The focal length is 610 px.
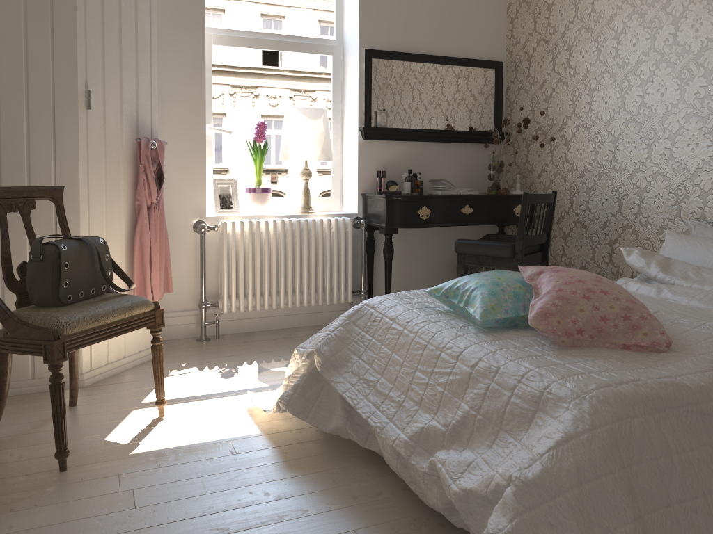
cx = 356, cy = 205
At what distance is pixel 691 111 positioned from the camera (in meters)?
2.98

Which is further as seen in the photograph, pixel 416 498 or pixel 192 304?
pixel 192 304

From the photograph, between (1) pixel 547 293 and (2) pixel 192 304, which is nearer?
(1) pixel 547 293

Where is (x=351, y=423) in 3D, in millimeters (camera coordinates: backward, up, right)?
(-2010, -714, -15)

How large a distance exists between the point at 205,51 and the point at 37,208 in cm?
134

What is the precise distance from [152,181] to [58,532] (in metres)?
1.70

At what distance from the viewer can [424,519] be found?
1683mm

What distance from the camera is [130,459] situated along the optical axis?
2026 mm

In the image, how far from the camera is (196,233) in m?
3.52

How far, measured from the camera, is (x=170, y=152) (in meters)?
3.44

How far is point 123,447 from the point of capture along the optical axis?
6.94 ft

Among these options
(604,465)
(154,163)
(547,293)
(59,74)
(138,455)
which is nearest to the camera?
(604,465)

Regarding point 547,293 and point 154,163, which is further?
point 154,163

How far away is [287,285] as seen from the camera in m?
3.62

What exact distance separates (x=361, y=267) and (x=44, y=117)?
1.98 metres

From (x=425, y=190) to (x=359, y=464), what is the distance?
2280 mm

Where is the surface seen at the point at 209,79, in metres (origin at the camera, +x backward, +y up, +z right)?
(-3.74, 0.77, -0.90)

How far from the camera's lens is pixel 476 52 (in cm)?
421

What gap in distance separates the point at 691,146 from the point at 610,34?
834 mm

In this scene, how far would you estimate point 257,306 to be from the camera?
11.5 ft

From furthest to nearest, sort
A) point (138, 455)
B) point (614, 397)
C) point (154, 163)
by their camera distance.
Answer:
point (154, 163)
point (138, 455)
point (614, 397)

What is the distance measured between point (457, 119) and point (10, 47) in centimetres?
267

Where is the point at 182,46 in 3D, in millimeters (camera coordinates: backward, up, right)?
(-3442, 892, -973)
